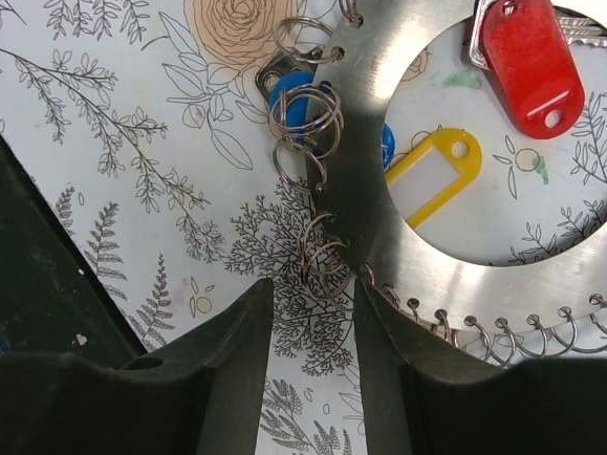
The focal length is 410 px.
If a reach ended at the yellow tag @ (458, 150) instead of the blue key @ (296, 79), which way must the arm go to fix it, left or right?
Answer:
left
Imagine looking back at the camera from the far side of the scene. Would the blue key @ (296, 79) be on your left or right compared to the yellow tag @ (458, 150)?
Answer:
right
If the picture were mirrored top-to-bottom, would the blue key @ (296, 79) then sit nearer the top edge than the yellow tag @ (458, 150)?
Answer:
no
